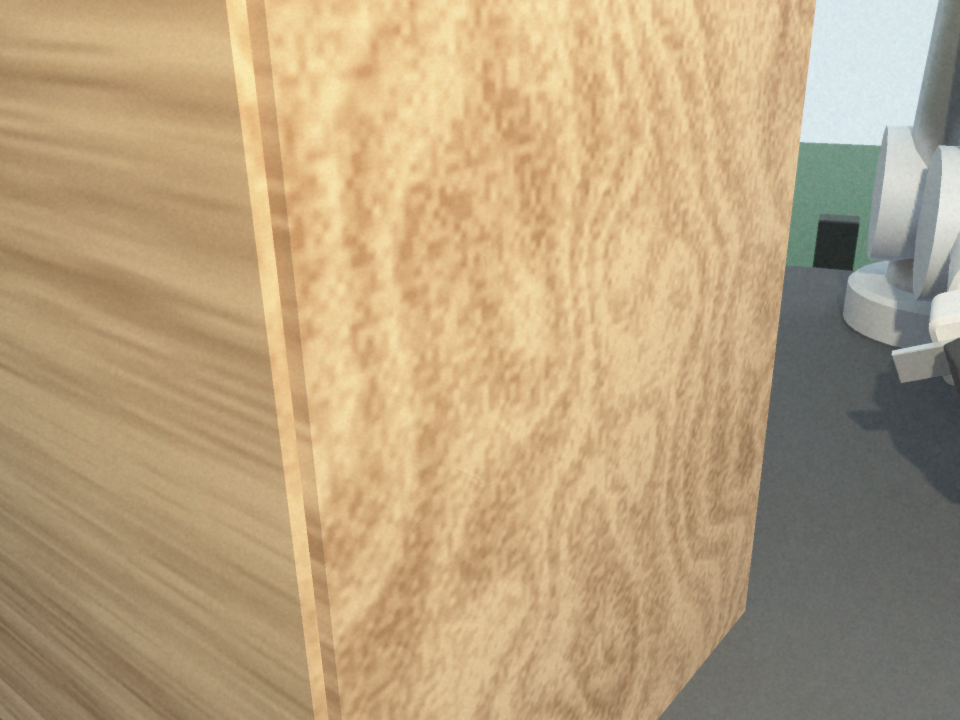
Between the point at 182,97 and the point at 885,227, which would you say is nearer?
the point at 182,97

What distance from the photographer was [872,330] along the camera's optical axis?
65.0 cm

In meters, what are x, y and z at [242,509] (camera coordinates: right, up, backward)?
(-0.046, -0.029, -0.175)

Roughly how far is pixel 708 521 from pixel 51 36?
0.838 ft

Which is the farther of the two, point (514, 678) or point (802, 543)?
point (802, 543)

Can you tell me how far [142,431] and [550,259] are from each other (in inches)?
3.77

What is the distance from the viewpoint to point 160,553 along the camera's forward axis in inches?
8.06

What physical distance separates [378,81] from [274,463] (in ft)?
0.226

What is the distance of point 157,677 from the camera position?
0.230m

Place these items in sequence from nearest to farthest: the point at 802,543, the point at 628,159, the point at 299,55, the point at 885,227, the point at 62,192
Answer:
the point at 299,55
the point at 62,192
the point at 628,159
the point at 802,543
the point at 885,227

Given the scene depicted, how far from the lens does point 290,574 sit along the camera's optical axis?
6.75 inches

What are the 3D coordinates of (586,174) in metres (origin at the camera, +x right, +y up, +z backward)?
(0.024, 0.043, -0.209)

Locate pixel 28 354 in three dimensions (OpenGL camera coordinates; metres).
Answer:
(-0.107, 0.001, -0.215)

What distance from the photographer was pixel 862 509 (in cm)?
45.7

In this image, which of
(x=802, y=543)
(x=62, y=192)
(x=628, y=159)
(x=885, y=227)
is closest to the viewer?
(x=62, y=192)

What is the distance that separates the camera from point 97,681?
25.9 centimetres

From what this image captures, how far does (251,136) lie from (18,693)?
262 mm

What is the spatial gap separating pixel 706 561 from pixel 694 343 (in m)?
0.098

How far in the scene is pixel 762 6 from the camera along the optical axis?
26.1 cm

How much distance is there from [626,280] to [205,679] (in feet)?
0.464

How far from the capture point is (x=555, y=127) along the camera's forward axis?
195 millimetres

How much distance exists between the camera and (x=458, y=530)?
20.2 cm
